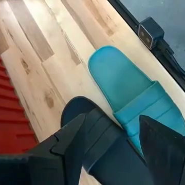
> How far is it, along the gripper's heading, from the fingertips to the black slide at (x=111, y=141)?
14.8 cm.
